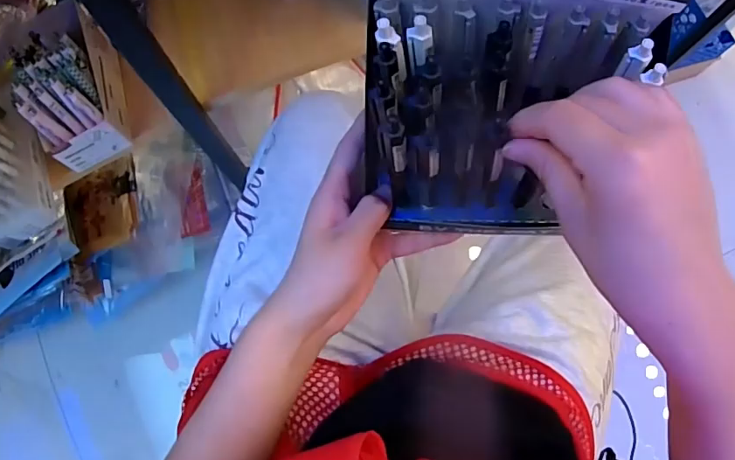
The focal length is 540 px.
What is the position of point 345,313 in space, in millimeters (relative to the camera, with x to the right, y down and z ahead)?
(-14, 53, 341)

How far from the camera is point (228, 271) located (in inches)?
20.41

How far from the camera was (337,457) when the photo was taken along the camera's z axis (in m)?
0.266

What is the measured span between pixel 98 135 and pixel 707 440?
57.9 centimetres

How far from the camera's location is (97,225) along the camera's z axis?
99.5cm

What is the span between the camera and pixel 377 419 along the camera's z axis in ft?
1.273

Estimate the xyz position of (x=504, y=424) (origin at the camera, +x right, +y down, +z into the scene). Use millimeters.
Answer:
(105, 154, 396)

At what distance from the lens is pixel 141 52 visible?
1.364ft

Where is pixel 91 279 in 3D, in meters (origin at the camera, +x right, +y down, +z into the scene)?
(-0.557, 0.091, 0.975)

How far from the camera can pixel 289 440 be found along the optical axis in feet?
1.323

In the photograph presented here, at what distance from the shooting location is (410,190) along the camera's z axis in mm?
334

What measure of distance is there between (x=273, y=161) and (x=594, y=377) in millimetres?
379

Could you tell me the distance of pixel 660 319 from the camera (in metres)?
0.188

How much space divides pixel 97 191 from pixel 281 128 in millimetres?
618

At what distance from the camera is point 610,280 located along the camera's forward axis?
0.645ft

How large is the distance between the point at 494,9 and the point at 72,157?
475mm
